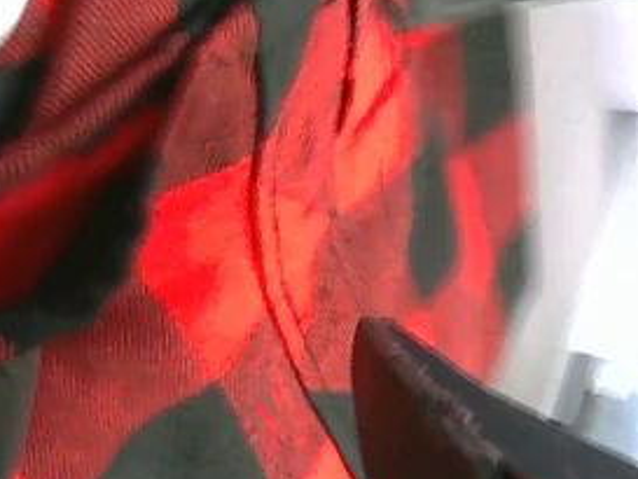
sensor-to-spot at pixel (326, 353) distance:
7.9 inches.
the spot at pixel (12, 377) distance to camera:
4.9 inches.
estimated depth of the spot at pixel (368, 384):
5.4 inches.
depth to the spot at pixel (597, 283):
24.2 inches.
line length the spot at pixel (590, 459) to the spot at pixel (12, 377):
3.0 inches.
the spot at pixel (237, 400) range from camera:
6.9 inches.
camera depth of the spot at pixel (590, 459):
3.6 inches.
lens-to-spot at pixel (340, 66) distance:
7.2 inches.
